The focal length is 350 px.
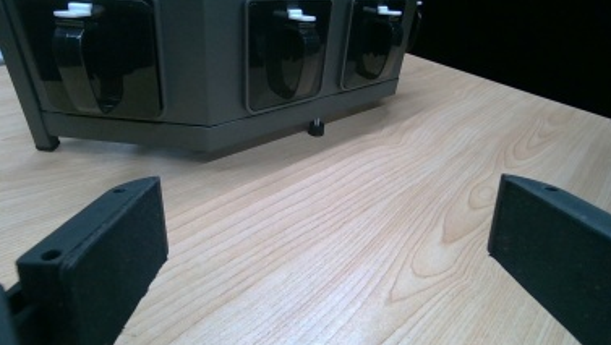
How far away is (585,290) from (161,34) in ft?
0.821

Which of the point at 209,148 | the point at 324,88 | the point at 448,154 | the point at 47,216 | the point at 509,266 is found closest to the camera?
the point at 509,266

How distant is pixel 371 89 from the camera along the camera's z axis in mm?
402

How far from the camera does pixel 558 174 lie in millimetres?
372

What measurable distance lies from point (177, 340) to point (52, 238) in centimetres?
12.3

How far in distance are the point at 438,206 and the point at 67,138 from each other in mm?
328

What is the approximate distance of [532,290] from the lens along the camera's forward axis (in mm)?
89

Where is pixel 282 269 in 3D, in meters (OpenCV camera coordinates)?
(-0.014, 0.059, 0.212)

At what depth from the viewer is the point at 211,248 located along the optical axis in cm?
21.8

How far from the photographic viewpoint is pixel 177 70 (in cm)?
24.4

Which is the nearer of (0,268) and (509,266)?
(509,266)

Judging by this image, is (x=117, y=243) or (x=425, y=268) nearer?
(x=117, y=243)

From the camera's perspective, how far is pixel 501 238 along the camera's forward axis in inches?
3.87

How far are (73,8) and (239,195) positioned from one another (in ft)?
0.533

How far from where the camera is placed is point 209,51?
0.238 meters

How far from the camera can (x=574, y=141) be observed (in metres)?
0.458

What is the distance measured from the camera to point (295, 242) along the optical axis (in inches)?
9.20

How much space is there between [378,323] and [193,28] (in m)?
0.213

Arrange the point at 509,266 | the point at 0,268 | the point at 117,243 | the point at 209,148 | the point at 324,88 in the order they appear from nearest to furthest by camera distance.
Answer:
the point at 117,243, the point at 509,266, the point at 0,268, the point at 209,148, the point at 324,88

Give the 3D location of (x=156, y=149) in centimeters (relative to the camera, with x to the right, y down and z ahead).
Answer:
(-13.3, -2.0, 30.7)

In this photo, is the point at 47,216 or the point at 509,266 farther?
the point at 47,216

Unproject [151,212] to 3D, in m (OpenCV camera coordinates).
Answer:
(-0.038, 0.010, 0.085)

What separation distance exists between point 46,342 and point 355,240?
0.664ft
